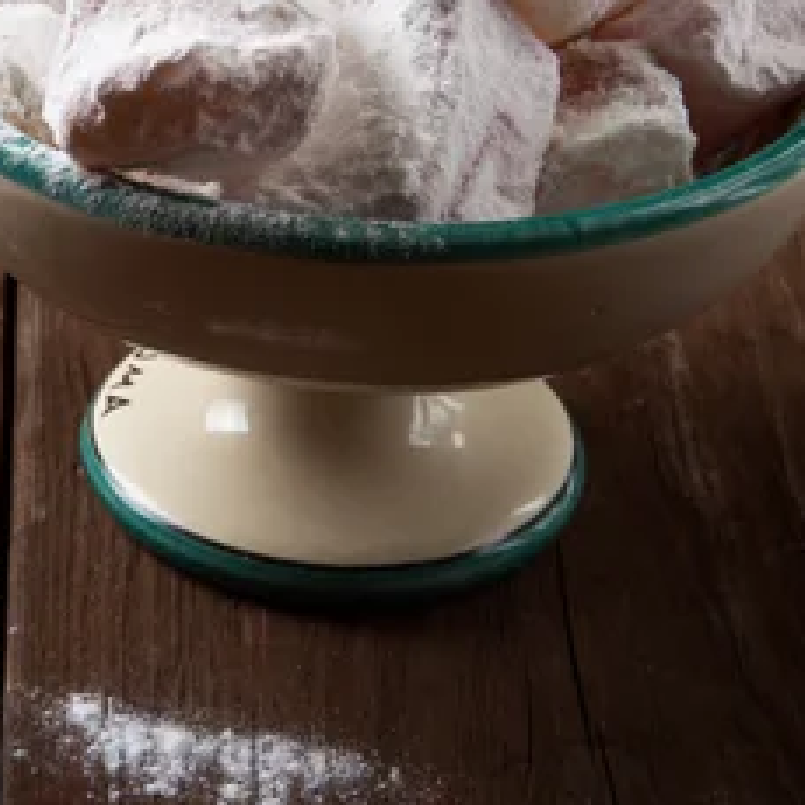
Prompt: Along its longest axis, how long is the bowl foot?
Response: Roughly 6.7 cm

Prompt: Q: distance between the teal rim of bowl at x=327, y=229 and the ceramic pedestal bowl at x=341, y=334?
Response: Roughly 1.8 cm

